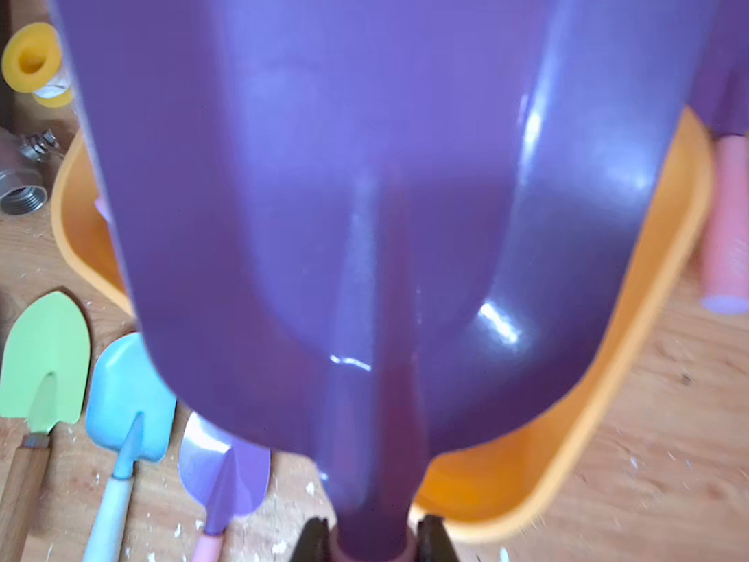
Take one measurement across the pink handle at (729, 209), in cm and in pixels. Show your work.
Physical span ≈ 10.4 cm
Endpoints: (729, 136), (729, 314)
Apparent span = 314 - 136 = 178 px
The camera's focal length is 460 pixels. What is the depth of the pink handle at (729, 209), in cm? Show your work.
Depth = focal length * physical span / apparent span = 460 * 10.4 / 178 = 26.9 cm
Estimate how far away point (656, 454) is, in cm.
28.8
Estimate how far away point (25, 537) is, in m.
0.350
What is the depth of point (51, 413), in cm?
37.1
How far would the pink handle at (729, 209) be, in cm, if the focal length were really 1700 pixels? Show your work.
Depth = focal length * physical span / apparent span = 1700 * 10.4 / 178 = 99.3 cm
